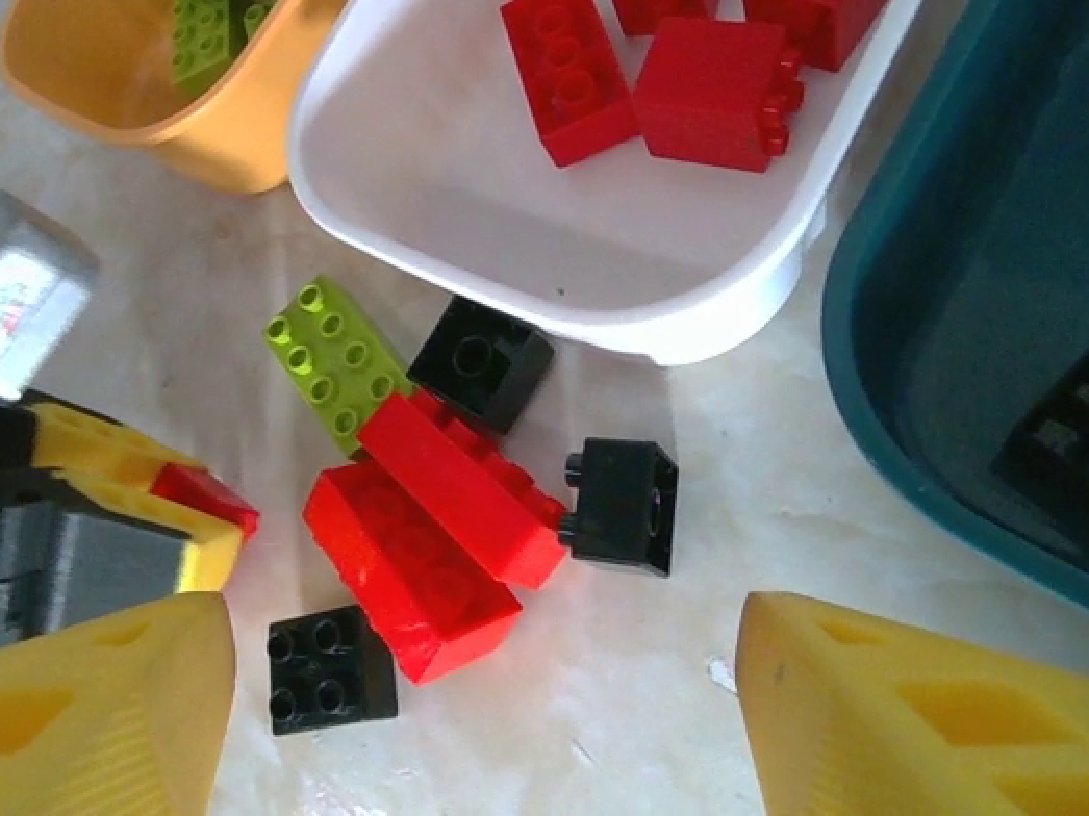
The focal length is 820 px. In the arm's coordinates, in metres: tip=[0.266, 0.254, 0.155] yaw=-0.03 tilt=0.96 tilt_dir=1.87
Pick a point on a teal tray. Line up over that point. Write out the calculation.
Teal tray: pixel (940, 296)
Where the gripper would land: (709, 673)
Offset right in the image: about 0.073 m
Offset up in the image: about 0.090 m
Image right, in the arm's axes = (cos(yaw), sin(yaw)) = (cos(-0.03), sin(-0.03)) = (1.000, -0.030)
Image up, in the arm's axes = (-sin(yaw), cos(yaw)) = (0.030, 1.000)
Move = offset right * image right + offset up * image up = 0.073 * (1.000, -0.030) + 0.090 * (0.030, 1.000) = (0.076, 0.088) m
New position = tip + move = (0.266, 0.254) + (0.076, 0.088) = (0.342, 0.342) m
Distance to move = sqrt(0.076^2 + 0.088^2) = 0.116 m
Already lined up (within 0.02 m)? 0.116 >= 0.02, so no
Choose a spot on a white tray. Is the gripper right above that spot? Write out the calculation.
White tray: pixel (502, 215)
Where the gripper would land: (709, 673)
Offset right in the image: about -0.052 m
Offset up in the image: about 0.147 m
Image right, in the arm's axes = (cos(yaw), sin(yaw)) = (cos(-0.03), sin(-0.03)) = (1.000, -0.030)
Image up, in the arm's axes = (-sin(yaw), cos(yaw)) = (0.030, 1.000)
Move = offset right * image right + offset up * image up = -0.052 * (1.000, -0.030) + 0.147 * (0.030, 1.000) = (-0.048, 0.149) m
New position = tip + move = (0.266, 0.254) + (-0.048, 0.149) = (0.218, 0.403) m
Distance to move = sqrt((-0.048)^2 + 0.149^2) = 0.157 m
Lined up (within 0.02 m)? 0.157 >= 0.02, so no
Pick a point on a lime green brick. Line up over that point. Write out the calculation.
Lime green brick: pixel (338, 359)
Where the gripper would land: (709, 673)
Offset right in the image: about -0.106 m
Offset up in the image: about 0.097 m
Image right, in the arm's axes = (cos(yaw), sin(yaw)) = (cos(-0.03), sin(-0.03)) = (1.000, -0.030)
Image up, in the arm's axes = (-sin(yaw), cos(yaw)) = (0.030, 1.000)
Move = offset right * image right + offset up * image up = -0.106 * (1.000, -0.030) + 0.097 * (0.030, 1.000) = (-0.103, 0.100) m
New position = tip + move = (0.266, 0.254) + (-0.103, 0.100) = (0.163, 0.354) m
Distance to move = sqrt((-0.103)^2 + 0.100^2) = 0.144 m
Already lined up (within 0.02 m)? 0.144 >= 0.02, so no
